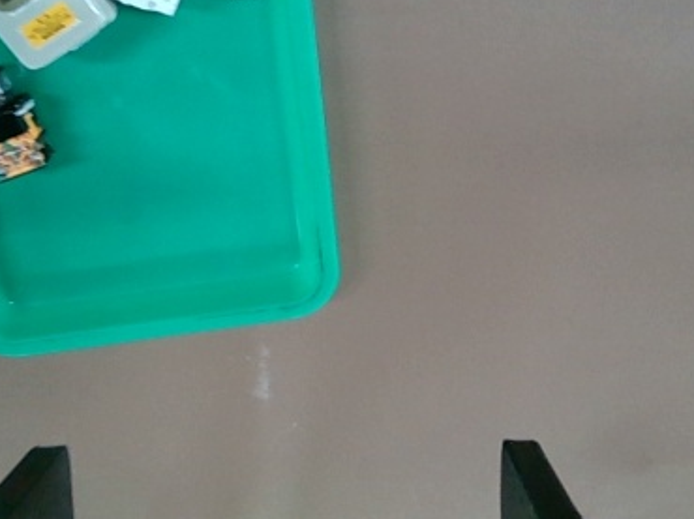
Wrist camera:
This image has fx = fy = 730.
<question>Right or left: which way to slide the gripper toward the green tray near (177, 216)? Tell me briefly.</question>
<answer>I'd say left.</answer>
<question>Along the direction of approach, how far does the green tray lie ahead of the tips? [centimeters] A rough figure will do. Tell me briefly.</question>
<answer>35 cm.</answer>
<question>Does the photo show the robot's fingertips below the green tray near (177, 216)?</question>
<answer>Yes.</answer>
